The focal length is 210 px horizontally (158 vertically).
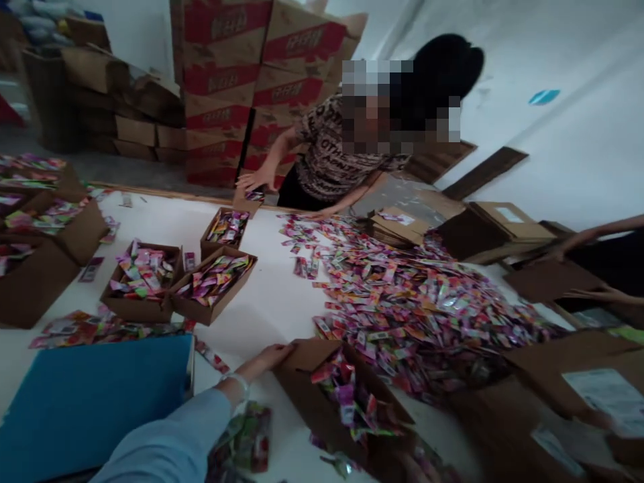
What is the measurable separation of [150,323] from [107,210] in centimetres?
66.5

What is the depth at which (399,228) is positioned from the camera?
1224 millimetres

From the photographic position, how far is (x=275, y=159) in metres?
0.85

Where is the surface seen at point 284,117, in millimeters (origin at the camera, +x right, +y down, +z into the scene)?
(-309, -1353, 1699)

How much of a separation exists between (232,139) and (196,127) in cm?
30.2

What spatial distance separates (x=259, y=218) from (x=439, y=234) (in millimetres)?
1221

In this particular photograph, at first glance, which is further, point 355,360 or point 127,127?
point 127,127

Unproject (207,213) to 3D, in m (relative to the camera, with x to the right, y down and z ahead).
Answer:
(-0.572, -0.188, 0.954)

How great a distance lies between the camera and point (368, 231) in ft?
4.25

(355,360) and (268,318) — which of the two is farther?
(268,318)

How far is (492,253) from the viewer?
1319 millimetres

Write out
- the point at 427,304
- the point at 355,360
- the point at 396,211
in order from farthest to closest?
the point at 396,211, the point at 427,304, the point at 355,360

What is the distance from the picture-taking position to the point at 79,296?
1.498 ft

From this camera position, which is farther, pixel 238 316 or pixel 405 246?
pixel 405 246

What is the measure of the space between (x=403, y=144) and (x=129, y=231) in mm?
1105

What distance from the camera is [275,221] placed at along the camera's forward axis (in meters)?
1.05

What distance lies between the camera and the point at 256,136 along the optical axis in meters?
1.73

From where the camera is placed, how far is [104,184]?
73.9 cm

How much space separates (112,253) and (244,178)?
0.61 m

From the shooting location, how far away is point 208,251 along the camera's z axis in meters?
0.56

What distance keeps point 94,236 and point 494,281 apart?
6.415ft

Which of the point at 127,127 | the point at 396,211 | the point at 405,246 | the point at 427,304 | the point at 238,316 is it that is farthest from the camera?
the point at 127,127

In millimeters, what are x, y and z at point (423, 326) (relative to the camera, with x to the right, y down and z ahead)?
(317, 369, 791)
